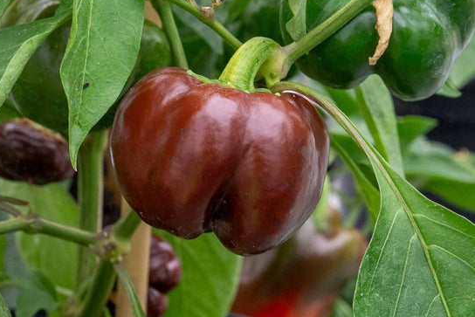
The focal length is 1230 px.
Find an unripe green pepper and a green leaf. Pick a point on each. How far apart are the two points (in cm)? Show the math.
Unripe green pepper: at (51, 53), depth ≈ 55.8 cm
Green leaf: at (99, 28), depth ≈ 45.7 cm
Offset in the image plane ≈ 2.6 cm
Depth offset = 55.8 - 45.7 = 10.1 cm
Total distance = √(offset in the image plane² + depth offset²) = √(2.6² + 10.1²) = 10.4 cm
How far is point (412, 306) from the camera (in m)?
0.48
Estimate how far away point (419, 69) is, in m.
0.56
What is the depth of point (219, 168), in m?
0.49
